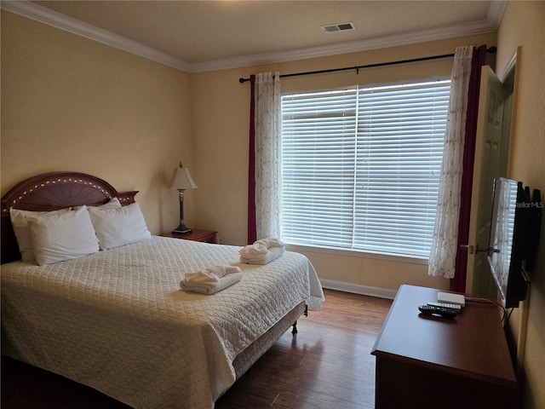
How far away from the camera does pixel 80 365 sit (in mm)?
2111

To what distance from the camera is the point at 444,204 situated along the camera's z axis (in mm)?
3344

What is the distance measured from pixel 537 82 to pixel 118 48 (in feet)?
12.0

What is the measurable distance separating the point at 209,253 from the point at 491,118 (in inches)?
93.5

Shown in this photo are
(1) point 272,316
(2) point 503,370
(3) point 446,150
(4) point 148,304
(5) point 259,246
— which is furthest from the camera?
(3) point 446,150

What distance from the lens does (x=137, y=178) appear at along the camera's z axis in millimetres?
3971

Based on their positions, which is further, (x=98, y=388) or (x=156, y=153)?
(x=156, y=153)

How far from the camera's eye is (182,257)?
292cm

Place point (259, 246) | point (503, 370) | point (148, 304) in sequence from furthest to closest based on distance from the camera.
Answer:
point (259, 246) → point (148, 304) → point (503, 370)

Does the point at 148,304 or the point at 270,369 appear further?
the point at 270,369

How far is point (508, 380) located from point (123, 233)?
3064 millimetres

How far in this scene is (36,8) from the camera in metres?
2.84

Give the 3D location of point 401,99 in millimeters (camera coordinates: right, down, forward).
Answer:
(1328, -1083, 3578)

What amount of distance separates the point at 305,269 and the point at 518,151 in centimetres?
170

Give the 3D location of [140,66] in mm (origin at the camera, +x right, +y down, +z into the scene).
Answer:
(-1485, -1552, 3898)

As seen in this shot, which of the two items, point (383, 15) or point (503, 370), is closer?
point (503, 370)

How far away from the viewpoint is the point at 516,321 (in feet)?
5.56

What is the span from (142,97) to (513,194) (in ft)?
12.2

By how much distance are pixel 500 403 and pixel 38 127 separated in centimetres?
363

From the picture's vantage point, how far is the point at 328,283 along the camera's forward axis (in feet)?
13.5

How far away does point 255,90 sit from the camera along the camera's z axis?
4.16 m

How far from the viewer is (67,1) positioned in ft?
9.06

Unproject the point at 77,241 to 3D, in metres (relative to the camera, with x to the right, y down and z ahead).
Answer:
(-1.60, 0.30, 2.86)
